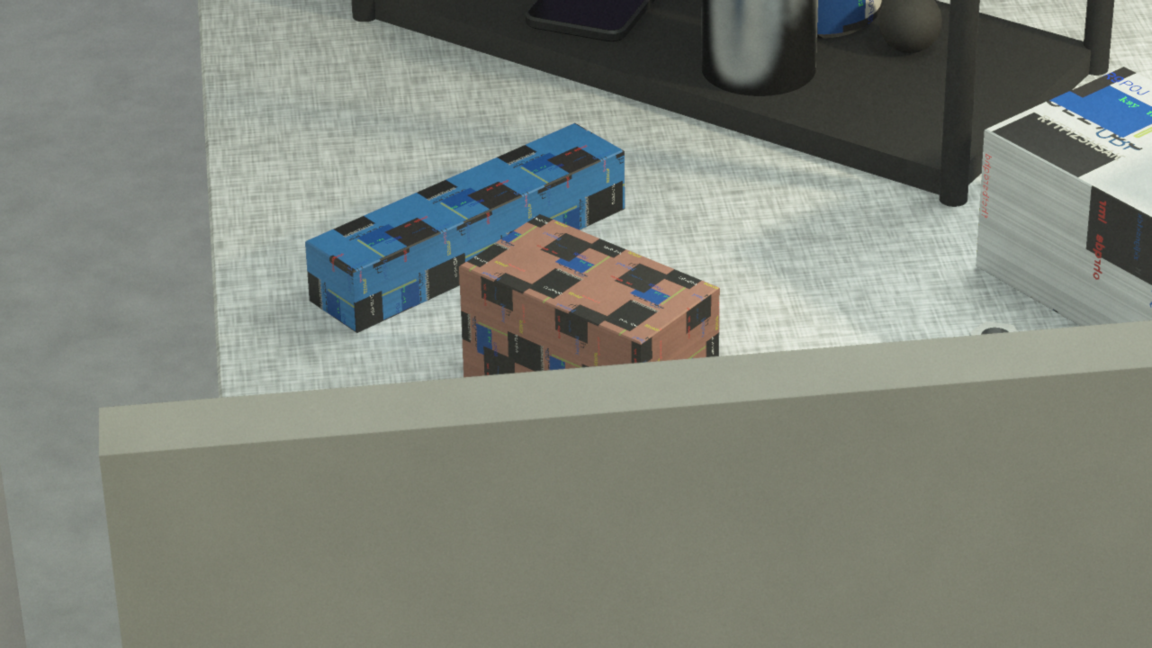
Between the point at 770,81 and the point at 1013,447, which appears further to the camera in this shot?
the point at 770,81

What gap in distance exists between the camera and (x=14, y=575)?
2788 millimetres

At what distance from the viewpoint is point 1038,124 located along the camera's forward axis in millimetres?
1770

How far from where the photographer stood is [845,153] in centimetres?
191.1

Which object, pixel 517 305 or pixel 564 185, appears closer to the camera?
pixel 517 305

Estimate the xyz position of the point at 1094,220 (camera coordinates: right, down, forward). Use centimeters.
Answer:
(28.4, -5.6, 172.2)

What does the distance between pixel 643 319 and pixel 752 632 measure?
33.12 inches

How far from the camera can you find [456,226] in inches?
70.32

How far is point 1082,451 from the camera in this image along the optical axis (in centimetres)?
77.7

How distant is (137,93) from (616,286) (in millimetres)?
2133

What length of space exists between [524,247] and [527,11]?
37.8 centimetres

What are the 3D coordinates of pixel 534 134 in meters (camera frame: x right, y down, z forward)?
(-0.026, -0.118, 1.954)

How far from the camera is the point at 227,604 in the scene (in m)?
0.77

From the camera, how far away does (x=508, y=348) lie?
66.29 inches

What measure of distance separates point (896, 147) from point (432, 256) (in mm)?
306

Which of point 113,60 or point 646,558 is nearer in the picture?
point 646,558

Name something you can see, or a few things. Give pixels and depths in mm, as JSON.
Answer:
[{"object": "box", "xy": [578, 305], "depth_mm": 1645}]

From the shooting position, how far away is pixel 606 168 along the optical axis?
1850 millimetres
